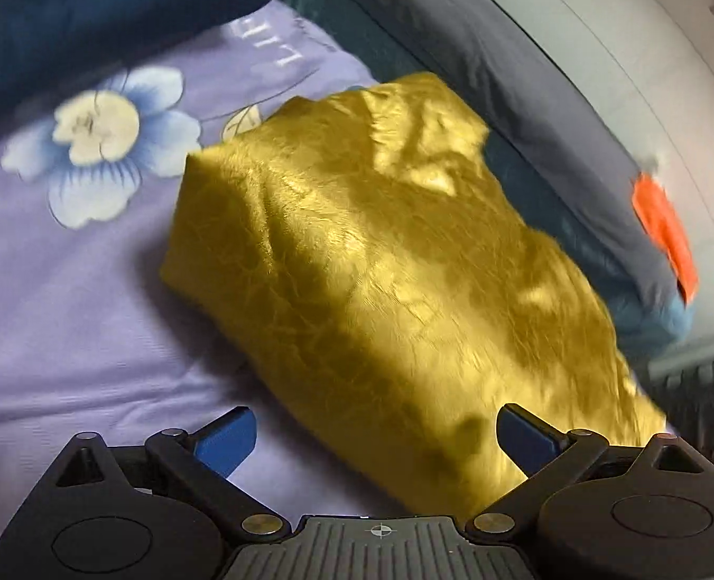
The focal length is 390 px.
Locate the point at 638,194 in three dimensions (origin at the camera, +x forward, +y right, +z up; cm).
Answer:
(76.6, 68.5, 24.8)

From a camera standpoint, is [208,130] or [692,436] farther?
[692,436]

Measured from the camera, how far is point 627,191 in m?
0.72

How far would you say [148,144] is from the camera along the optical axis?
7.78 inches

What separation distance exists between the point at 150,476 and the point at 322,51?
1.205 ft

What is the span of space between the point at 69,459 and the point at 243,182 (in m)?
0.11

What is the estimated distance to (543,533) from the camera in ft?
0.16

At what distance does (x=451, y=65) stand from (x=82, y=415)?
32.23 inches

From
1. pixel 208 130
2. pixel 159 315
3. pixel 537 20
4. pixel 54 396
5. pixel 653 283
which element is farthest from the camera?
pixel 537 20

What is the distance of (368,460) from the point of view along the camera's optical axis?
0.16 meters

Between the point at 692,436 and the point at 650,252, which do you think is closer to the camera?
the point at 650,252

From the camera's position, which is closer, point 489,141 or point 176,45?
point 176,45

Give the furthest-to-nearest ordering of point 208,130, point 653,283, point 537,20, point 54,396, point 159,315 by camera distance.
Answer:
point 537,20, point 653,283, point 208,130, point 159,315, point 54,396

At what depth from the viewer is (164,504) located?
5.9 centimetres

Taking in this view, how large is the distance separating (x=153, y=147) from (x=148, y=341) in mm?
117

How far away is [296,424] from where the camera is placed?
0.586 ft

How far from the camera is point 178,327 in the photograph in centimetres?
16.9

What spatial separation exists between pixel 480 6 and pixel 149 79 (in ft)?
3.46

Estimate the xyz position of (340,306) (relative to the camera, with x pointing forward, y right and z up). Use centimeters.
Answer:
(14.3, -0.6, -0.6)

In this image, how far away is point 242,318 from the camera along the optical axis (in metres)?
0.15

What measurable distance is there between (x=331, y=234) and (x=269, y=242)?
2.3 cm

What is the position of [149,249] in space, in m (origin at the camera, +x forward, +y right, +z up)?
(0.176, -0.103, 0.021)

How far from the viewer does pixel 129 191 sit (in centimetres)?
18.1
